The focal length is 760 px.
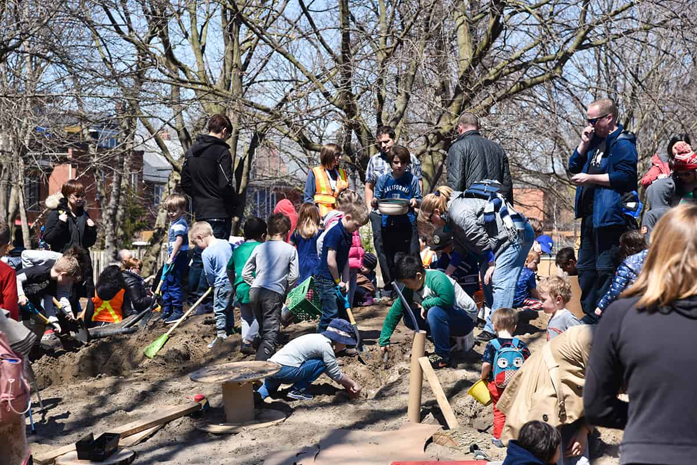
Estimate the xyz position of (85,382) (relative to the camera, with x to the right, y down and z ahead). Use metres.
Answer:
(-2.61, 1.49, 7.53)

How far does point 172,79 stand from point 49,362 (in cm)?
456

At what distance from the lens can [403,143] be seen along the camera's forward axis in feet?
35.0

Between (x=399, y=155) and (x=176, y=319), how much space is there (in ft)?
11.4

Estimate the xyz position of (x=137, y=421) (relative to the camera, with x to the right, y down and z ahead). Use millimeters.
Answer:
(-1694, 1514, 6090)

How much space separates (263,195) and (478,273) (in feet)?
76.1

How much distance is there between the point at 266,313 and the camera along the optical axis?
22.8ft

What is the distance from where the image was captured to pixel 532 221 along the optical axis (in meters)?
10.7

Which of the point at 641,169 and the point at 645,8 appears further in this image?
the point at 641,169

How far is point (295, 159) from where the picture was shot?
40.3 ft

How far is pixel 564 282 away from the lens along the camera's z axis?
565cm

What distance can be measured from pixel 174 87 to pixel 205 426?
281 inches

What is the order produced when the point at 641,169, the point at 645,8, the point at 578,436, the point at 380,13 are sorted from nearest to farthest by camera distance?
the point at 578,436 < the point at 645,8 < the point at 380,13 < the point at 641,169

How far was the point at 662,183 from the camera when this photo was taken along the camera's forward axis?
7.43 meters

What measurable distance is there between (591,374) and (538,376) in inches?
78.1

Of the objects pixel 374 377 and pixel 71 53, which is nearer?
pixel 374 377

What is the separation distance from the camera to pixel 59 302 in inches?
314

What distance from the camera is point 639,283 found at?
2375 mm

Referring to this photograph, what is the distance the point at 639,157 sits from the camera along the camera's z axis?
1725 cm

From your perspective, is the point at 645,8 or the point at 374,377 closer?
the point at 374,377

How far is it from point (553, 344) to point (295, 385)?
291 cm

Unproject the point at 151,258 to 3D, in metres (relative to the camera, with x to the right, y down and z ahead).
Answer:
(-4.44, 0.58, 17.09)

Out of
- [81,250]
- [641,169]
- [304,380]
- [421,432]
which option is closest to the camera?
[421,432]
